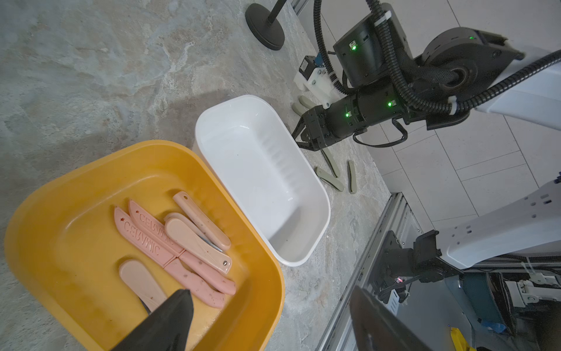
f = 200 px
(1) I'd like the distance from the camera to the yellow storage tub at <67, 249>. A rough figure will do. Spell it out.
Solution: One hundred ninety millimetres.
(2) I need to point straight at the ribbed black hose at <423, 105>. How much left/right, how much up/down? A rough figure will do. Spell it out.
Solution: One hundred seventy-four millimetres to the right, then fifty-nine millimetres up.
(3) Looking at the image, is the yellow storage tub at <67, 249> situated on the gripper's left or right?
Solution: Left.
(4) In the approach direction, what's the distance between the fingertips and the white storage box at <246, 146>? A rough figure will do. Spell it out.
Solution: Two hundred seventy-nine millimetres.
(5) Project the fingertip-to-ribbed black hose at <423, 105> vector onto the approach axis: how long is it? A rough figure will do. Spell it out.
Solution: One hundred seventy-eight millimetres.
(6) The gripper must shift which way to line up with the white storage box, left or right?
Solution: Left.
